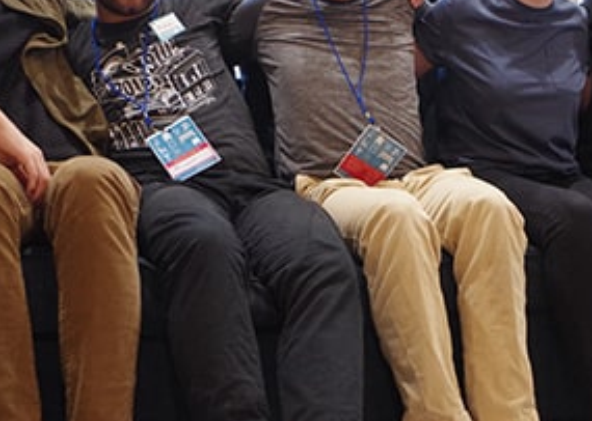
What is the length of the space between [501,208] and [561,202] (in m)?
0.18

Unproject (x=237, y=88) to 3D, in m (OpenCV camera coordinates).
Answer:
(-0.12, -0.26, 2.31)

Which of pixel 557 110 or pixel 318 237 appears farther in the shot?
pixel 557 110

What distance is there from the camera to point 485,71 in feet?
7.58

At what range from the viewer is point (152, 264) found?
188 centimetres

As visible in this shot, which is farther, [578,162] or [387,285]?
[578,162]

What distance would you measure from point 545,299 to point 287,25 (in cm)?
78

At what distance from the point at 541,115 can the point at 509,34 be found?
0.20 m

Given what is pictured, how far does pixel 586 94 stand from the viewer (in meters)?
2.47

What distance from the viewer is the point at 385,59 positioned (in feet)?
7.47

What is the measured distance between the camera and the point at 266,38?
2.30 meters

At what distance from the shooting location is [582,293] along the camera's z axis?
1.98 metres

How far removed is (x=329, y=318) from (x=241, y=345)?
142mm

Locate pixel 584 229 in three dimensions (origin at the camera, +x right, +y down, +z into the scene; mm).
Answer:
(540, 37, 1999)

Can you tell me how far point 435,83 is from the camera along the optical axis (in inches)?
98.6

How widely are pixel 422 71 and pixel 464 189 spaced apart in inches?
20.7

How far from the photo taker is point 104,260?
1.74 meters

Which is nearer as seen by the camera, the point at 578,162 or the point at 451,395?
the point at 451,395

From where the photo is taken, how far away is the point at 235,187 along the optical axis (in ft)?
6.94

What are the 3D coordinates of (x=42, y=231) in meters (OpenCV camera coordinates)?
(-0.42, 0.03, 1.88)

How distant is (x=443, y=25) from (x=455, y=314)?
27.8 inches
